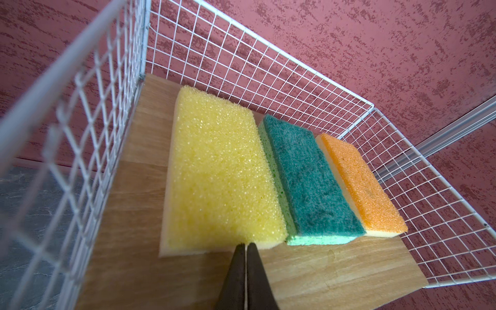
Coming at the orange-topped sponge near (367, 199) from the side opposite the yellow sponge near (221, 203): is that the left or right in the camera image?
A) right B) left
A)
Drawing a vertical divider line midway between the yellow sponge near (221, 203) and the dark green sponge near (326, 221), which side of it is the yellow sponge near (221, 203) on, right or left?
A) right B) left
B)
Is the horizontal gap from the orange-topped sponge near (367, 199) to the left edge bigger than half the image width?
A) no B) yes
B)
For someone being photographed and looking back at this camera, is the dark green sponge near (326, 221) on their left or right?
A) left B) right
A)
